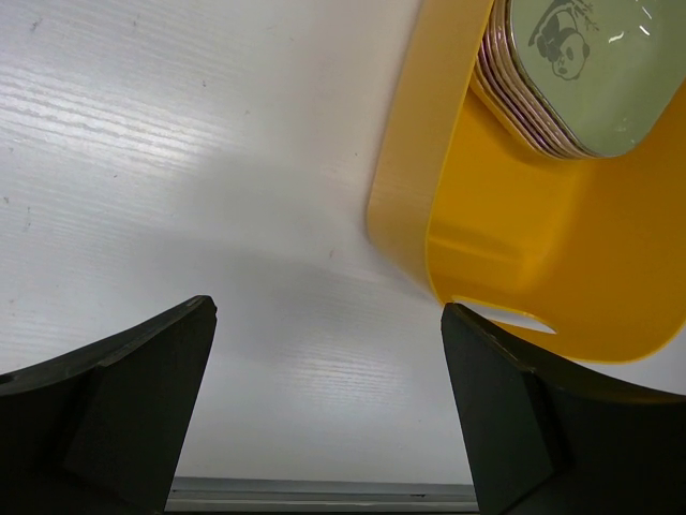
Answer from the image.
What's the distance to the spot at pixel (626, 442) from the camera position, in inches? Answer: 2.1in from the camera.
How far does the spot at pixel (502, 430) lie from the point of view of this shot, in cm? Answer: That's 9.4cm.
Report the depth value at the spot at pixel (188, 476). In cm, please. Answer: The depth is 30.6cm.
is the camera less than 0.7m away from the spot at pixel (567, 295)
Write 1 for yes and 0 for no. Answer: 1
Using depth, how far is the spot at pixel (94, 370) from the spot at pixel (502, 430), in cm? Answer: Roughly 8.7cm in a straight line.
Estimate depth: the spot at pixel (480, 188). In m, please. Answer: Somewhere near 0.330m.
